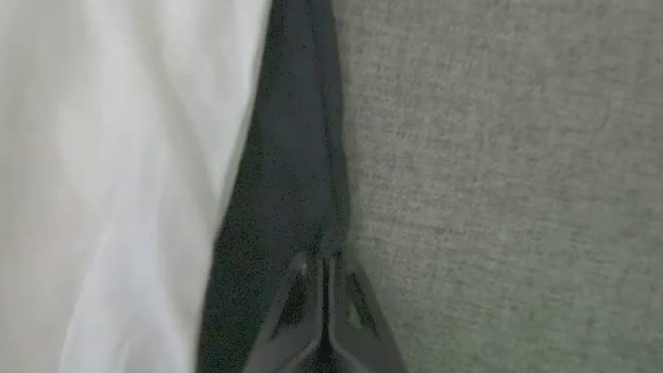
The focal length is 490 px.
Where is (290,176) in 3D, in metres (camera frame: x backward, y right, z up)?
(-0.099, -0.008, 0.002)

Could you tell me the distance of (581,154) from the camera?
0.100 metres

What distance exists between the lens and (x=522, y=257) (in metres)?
0.100

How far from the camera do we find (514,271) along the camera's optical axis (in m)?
0.100

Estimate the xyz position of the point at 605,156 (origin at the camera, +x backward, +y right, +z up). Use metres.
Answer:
(-0.099, 0.055, 0.006)

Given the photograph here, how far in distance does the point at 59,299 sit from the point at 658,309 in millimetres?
122

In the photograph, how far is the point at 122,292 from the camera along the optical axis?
0.096 meters

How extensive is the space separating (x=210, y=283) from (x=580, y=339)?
7.5 cm

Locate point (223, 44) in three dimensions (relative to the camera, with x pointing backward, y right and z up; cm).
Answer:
(-9.8, -2.2, 2.8)

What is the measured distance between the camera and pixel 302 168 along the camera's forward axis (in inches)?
3.90

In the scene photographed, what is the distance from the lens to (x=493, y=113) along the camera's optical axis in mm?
103

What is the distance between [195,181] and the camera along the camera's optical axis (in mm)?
97

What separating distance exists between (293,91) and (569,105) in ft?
0.185

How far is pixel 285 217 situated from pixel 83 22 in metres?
0.059

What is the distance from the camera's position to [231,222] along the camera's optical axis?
0.324 ft

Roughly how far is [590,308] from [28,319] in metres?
0.116

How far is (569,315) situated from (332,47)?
0.073 metres

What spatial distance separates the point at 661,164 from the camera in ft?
0.319
